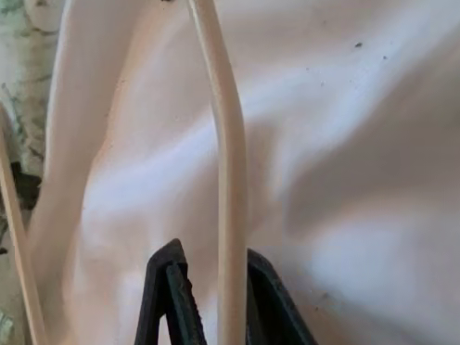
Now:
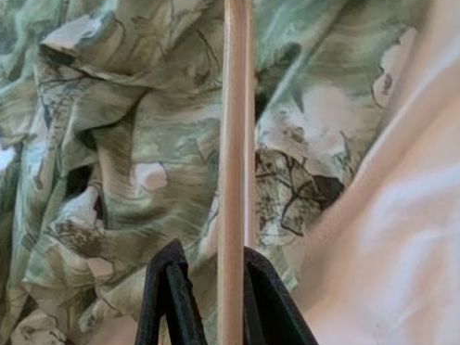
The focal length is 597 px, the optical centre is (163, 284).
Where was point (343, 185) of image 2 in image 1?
[32, 175]
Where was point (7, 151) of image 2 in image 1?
out of view
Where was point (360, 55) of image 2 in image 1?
out of view
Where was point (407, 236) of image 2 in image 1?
[118, 279]
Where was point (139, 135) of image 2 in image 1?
out of view
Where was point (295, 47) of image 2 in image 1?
out of view
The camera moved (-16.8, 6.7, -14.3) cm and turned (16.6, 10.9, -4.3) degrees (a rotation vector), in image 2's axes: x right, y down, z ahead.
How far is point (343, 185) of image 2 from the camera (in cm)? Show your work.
Match in image 1: (32, 175)
Lens distortion: small
Corrected for the turn = (32, 175) rotated by (-16.6, -10.9, 4.3) degrees = (-89, 334)
Shift in x = -89 - 343 = -432 px
Pixels from centre = -89 - 163 = -252 px
Depth = (focal length * move right - pixels from centre * move ahead) / shift = (597 * (-16.8) - (-252) * (-14.3)) / (-432) = (-10029.6 - 3603.6) / (-432) = -13633.2 / (-432) = 31.6 cm
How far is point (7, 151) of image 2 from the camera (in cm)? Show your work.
Match in image 1: out of view, so can't triangulate
Depth by eye ~ 55.1 cm
